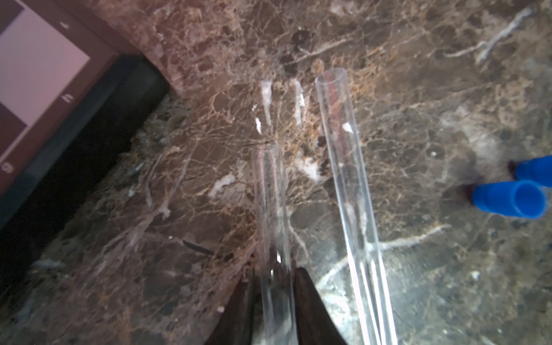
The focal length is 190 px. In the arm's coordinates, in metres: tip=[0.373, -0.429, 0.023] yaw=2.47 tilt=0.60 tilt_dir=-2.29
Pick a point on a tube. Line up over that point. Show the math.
Tube: at (371, 289)
Going straight down, the gripper lands at: (271, 274)
Gap right in the picture ≈ 0.051 m
Gap up in the picture ≈ -0.008 m
Picture right, in the arm's axes = (cos(yaw), sin(yaw)) = (cos(2.47), sin(2.47)) = (-0.783, 0.622)
Picture up, in the arm's axes = (-sin(yaw), cos(yaw)) = (-0.622, -0.783)
Move = gap right × picture right + gap up × picture up = 0.051 × (-0.783, 0.622) + (-0.008) × (-0.622, -0.783) = (-0.035, 0.038) m
Target = tip + move = (0.373, -0.429) + (-0.035, 0.038) = (0.338, -0.391) m
Distance to move = √((-0.035)² + 0.038²) = 0.052 m
Already lined up (within 0.02 m)? 0.052 ≥ 0.02, so no
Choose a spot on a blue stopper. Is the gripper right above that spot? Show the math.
Blue stopper: at (493, 194)
Going straight down, the gripper lands at: (271, 274)
Gap right in the picture ≈ 0.106 m
Gap up in the picture ≈ 0.037 m
Picture right, in the arm's axes = (cos(yaw), sin(yaw)) = (cos(2.47), sin(2.47)) = (-0.783, 0.622)
Picture up, in the arm's axes = (-sin(yaw), cos(yaw)) = (-0.622, -0.783)
Move = gap right × picture right + gap up × picture up = 0.106 × (-0.783, 0.622) + 0.037 × (-0.622, -0.783) = (-0.106, 0.037) m
Target = tip + move = (0.373, -0.429) + (-0.106, 0.037) = (0.267, -0.392) m
Distance to move = √((-0.106)² + 0.037²) = 0.112 m
Lined up (within 0.02 m)? 0.112 ≥ 0.02, so no
